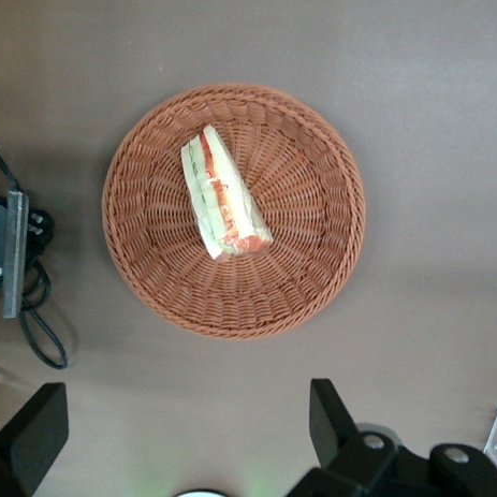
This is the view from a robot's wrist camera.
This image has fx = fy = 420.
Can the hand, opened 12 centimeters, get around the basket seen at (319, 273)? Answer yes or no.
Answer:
No
